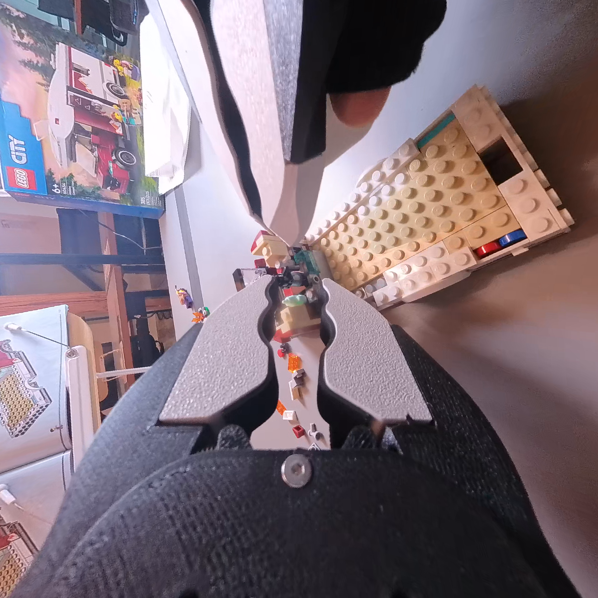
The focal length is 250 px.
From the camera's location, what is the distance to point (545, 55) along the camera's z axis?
0.312ft

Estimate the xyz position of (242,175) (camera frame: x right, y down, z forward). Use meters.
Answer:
(-0.024, -0.053, 0.107)

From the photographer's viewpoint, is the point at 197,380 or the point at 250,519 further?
the point at 197,380

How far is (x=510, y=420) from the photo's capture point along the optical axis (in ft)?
0.366

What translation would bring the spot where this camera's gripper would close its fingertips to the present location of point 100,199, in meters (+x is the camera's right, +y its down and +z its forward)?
(-0.358, -0.170, 0.308)

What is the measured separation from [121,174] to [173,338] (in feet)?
10.795

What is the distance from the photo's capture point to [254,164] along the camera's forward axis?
92 millimetres

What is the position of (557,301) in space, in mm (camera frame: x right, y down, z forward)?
(101, 1, 98)

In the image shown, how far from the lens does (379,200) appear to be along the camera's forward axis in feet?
0.429

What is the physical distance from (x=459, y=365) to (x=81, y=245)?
8.554ft

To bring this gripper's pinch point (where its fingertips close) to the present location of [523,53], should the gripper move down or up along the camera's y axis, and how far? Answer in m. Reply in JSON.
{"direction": "up", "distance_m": 0.088}

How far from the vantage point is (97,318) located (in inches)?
97.89

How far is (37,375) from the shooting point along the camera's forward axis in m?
0.301

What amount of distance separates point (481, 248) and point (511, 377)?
0.060 meters

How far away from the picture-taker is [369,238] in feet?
0.446

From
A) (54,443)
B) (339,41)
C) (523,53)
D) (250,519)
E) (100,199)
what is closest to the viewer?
(250,519)

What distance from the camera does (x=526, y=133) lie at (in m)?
0.101

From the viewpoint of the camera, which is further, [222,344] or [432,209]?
[432,209]

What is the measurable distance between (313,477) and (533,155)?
0.138m

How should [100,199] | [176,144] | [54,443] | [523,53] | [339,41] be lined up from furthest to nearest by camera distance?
[100,199] → [176,144] → [54,443] → [523,53] → [339,41]

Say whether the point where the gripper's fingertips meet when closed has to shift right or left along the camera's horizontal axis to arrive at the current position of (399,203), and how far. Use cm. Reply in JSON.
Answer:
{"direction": "right", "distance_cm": 5.0}

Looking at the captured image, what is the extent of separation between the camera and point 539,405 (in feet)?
0.341

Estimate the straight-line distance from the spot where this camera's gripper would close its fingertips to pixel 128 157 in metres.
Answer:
0.522

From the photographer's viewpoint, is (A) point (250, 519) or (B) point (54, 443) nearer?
(A) point (250, 519)

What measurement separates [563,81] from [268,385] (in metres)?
0.150

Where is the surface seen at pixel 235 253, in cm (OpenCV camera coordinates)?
(-7.6, -5.4, 29.9)

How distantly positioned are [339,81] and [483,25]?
0.320ft
